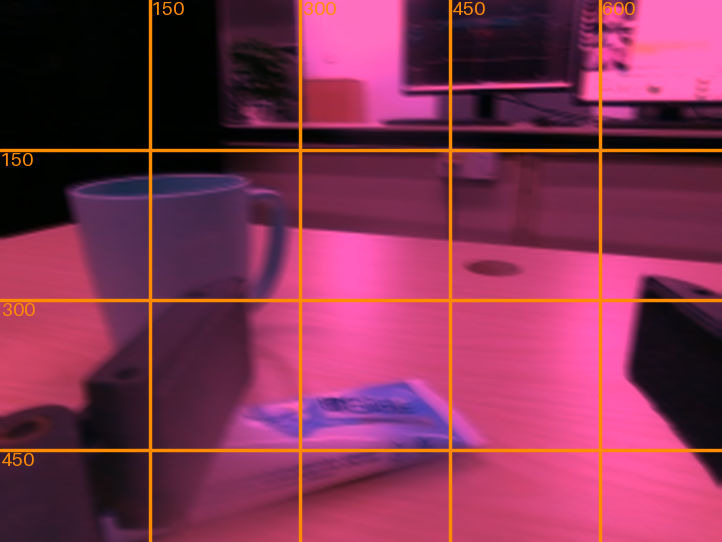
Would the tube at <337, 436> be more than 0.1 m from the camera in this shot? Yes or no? yes
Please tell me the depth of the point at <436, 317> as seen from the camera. about 0.3 m
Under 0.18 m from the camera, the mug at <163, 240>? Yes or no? no
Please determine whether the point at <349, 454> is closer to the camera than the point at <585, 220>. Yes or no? yes
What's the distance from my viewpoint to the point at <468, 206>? about 1.5 m
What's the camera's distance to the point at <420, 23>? about 1.7 m
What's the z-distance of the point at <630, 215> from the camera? about 1.3 m
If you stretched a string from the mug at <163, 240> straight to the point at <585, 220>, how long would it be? about 1.4 m
